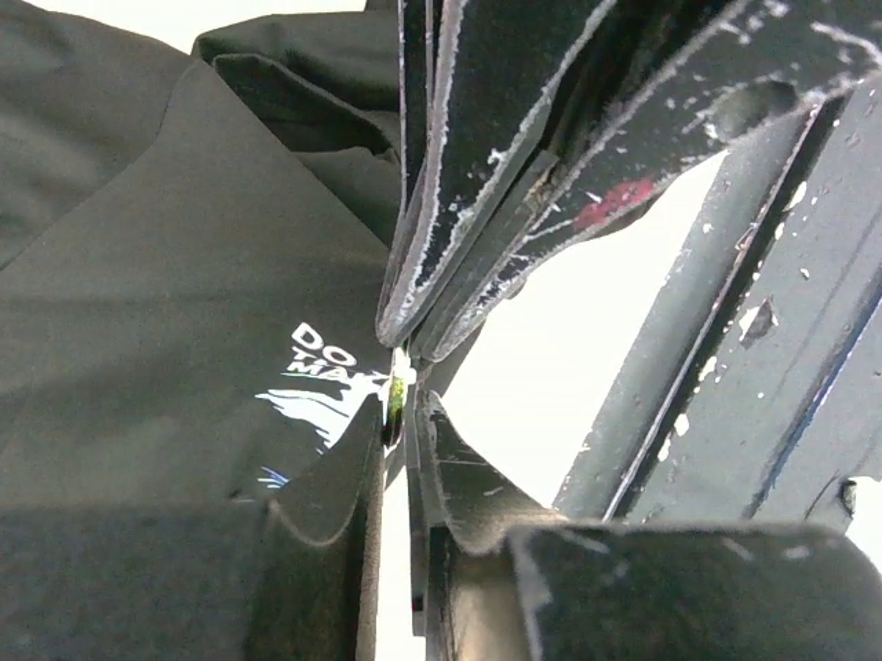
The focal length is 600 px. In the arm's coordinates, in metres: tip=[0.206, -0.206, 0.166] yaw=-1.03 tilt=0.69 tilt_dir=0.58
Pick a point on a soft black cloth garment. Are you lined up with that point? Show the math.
Soft black cloth garment: at (110, 198)
Where the gripper would land if lowered straight down: (411, 314)
Offset right in the picture ~ -0.126 m
Offset up in the picture ~ 0.056 m
Picture right, in the arm's axes = (cos(yaw), sin(yaw)) = (cos(-1.03), sin(-1.03)) = (0.515, -0.857)
Picture up, in the arm's axes = (-sin(yaw), cos(yaw)) = (0.857, 0.515)
Move = offset right * picture right + offset up * picture up = -0.126 * (0.515, -0.857) + 0.056 * (0.857, 0.515) = (-0.017, 0.137) m
Target = tip + move = (0.206, -0.206) + (-0.017, 0.137) = (0.189, -0.069) m
Length of the move = sqrt((-0.017)**2 + 0.137**2) = 0.138 m
Lined up (within 0.02 m)? 0.138 >= 0.02, so no
